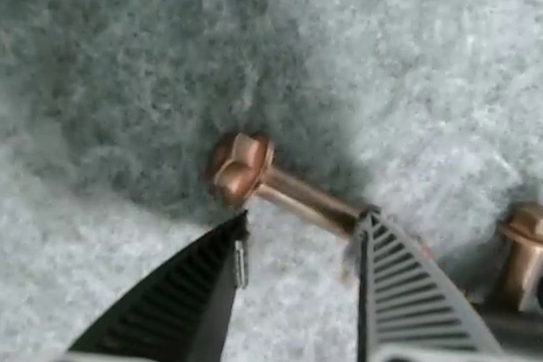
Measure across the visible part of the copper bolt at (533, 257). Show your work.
Actual size: about 3.1 cm
Opposite edges: (527, 307), (540, 205)
Size in pixels = sqrt((540 - 527)^2 + (307 - 205)^2) = 103 px
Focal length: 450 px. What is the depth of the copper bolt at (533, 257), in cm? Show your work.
Depth = focal length * actual size / size in pixels = 450 * 3.1 / 103 = 13.5 cm
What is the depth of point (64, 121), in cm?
11.0
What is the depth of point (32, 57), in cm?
10.5
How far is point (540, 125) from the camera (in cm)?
13.6
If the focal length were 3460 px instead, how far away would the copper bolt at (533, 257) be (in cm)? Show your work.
Depth = focal length * actual size / size in pixels = 3460 * 3.1 / 103 = 104.1 cm
